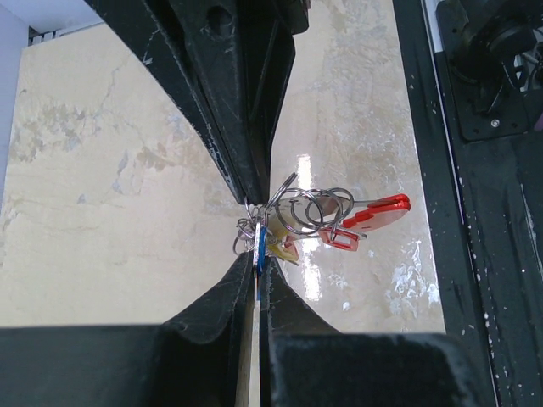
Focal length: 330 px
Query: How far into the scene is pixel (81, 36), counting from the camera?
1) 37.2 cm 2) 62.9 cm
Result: 2
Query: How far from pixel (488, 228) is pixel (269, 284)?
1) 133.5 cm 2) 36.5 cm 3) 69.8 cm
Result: 2
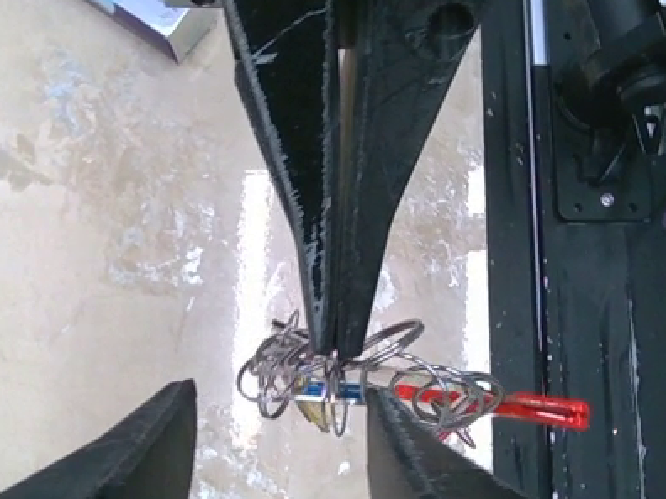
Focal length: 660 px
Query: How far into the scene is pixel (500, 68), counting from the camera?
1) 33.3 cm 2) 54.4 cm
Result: 2
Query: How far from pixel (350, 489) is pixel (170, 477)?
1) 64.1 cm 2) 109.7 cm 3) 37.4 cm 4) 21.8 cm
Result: 3
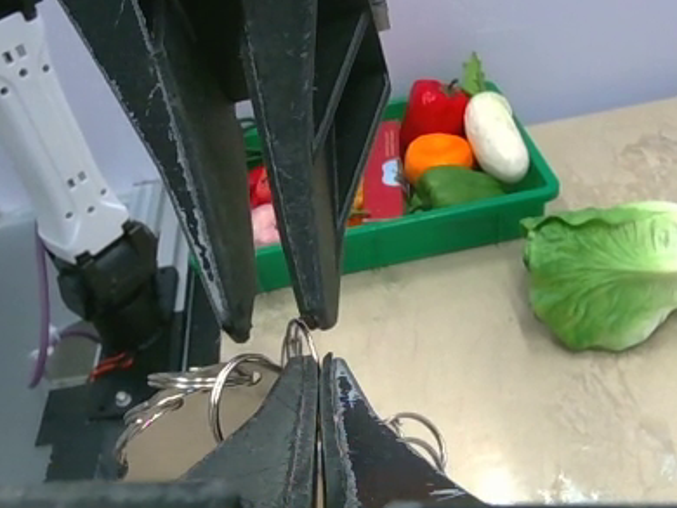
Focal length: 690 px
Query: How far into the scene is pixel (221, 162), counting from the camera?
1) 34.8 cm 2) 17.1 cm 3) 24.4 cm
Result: 2
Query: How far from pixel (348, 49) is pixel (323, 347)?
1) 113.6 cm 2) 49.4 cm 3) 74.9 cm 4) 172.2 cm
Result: 2
